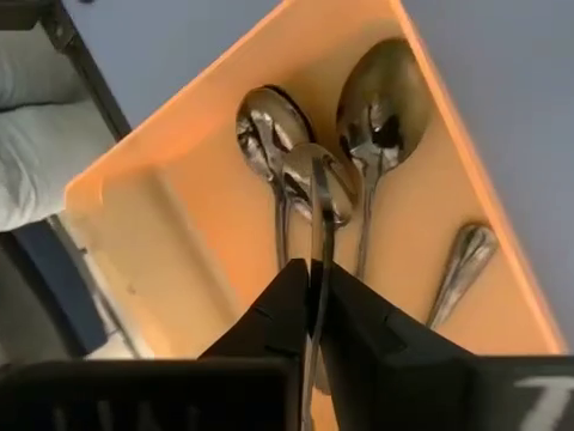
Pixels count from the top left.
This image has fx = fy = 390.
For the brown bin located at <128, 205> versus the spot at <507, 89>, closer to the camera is the spot at <507, 89>.
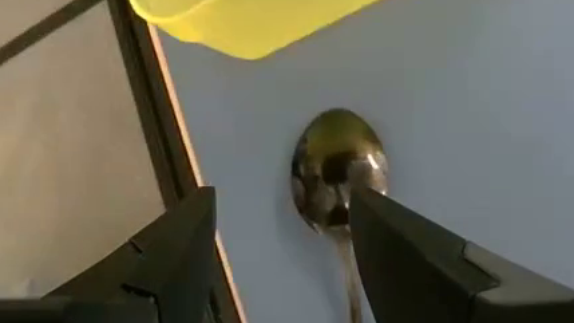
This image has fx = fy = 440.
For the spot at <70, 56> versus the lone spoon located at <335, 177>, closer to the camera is the lone spoon located at <335, 177>.
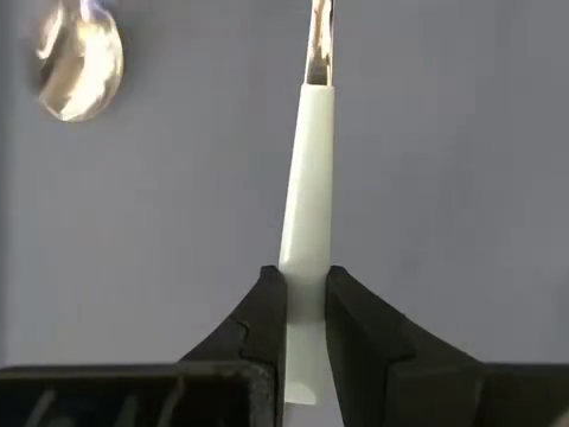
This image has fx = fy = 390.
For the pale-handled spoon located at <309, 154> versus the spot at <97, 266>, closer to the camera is the pale-handled spoon located at <309, 154>.
